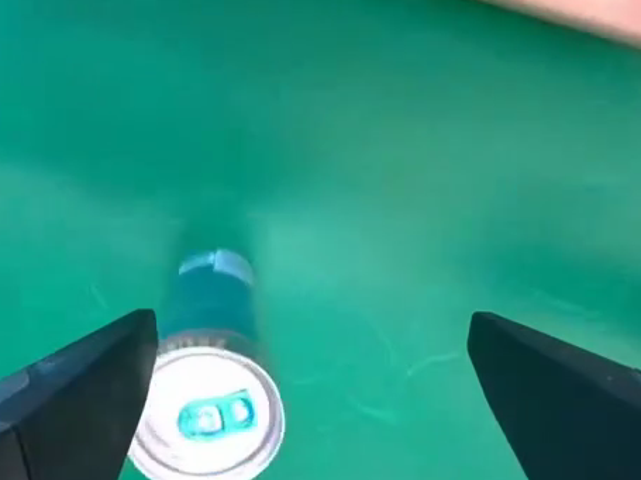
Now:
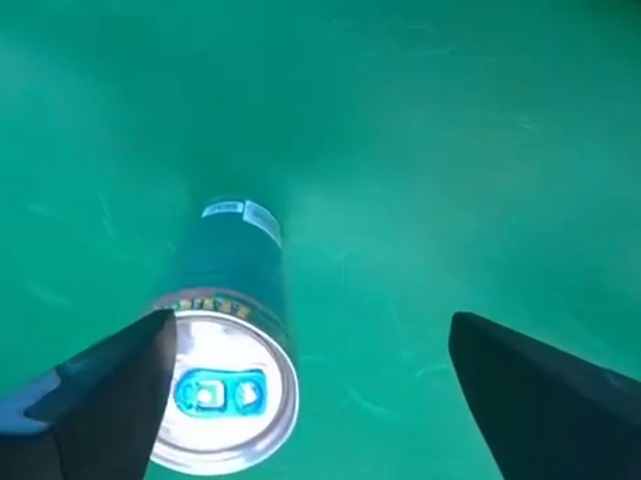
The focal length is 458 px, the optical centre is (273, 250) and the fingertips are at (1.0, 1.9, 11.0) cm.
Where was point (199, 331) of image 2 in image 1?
[187, 367]
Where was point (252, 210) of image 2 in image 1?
[223, 257]
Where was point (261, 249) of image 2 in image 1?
[234, 290]
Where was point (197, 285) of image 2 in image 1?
[180, 329]
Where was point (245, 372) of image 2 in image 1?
[234, 393]
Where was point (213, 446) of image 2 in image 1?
[217, 468]
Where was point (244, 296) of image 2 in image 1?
[221, 330]
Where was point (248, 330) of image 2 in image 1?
[228, 357]
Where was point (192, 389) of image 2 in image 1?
[192, 418]
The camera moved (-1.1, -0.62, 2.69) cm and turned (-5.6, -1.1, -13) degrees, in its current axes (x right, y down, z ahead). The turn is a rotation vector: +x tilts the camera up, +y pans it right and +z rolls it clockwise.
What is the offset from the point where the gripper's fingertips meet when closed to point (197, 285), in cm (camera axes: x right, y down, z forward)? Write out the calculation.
Same point in image 1: (180, 329)
Lens distortion: small
Corrected for the turn = (180, 329) rotated by (5.6, 1.1, 13) degrees = (180, 262)
Parallax in y = 262 - 285 = -23 px
Pixels from centre = 262 - 250 = 12 px
Depth = (focal length × move down - pixels from centre × move ahead) / parallax = (458 × (-0.62) - 12 × 2.69) / (-23) = (-283.96 - 32.28) / (-23) = -316.24 / (-23) = 13.7 cm
Right of the camera = (x - centre x) × depth / focal length = (197 - 273) × 13.7 / 458 = -2.3 cm
Down from the camera = (y - centre y) × depth / focal length = (285 - 250) × 13.7 / 458 = 1.0 cm
Offset = (right, down, depth) - fingertips = (-2.3, 1.0, 13.7) - (1.0, 1.9, 11.0) = (-3.3, -0.9, 2.7) cm
Between the fingers? no
